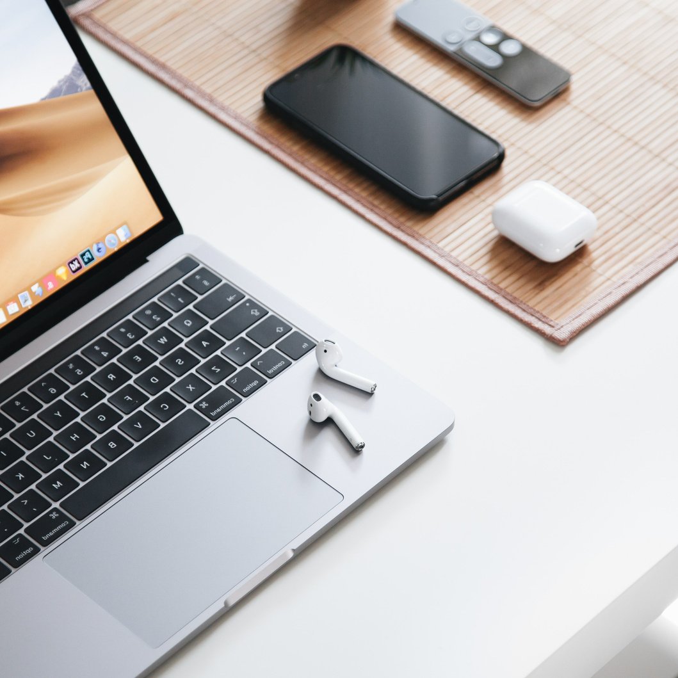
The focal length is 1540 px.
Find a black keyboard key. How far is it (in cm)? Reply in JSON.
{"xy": [134, 463], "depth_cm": 79.9}
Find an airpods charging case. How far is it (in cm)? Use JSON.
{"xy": [543, 221], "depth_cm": 88.6}
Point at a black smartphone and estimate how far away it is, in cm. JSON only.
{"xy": [383, 126], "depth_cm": 95.2}
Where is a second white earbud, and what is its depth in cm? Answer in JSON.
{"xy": [336, 372], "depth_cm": 82.5}
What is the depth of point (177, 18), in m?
1.059
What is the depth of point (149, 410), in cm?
81.9
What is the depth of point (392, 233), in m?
0.919
